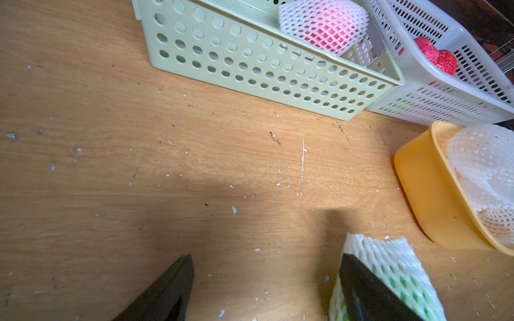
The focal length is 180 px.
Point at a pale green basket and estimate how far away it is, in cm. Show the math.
Position in the image: (222, 44)
Edge pixels: (135, 12), (398, 85)
Apparent size = sqrt((398 - 135)^2 + (85 - 12)^2) = 273 px
Real size ≈ 27.3 cm
Depth = focal length * real size / apparent size = 180 * 27.3 / 273 = 18.0 cm
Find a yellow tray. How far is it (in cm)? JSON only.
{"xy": [448, 220], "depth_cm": 21.0}
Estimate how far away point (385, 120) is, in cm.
32.8
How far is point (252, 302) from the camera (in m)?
0.143
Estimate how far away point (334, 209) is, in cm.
20.9
